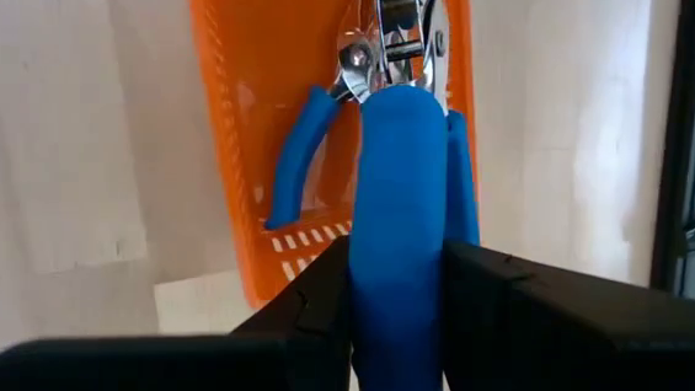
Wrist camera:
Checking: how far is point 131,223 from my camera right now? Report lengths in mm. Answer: about 194 millimeters
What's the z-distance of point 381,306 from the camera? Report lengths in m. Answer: about 0.079 meters
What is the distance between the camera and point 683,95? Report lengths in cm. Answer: about 31.6 centimeters
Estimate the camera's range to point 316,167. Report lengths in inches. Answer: about 8.6 inches
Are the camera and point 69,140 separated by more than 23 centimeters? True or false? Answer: false
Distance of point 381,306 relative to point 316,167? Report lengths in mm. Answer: about 145 millimeters
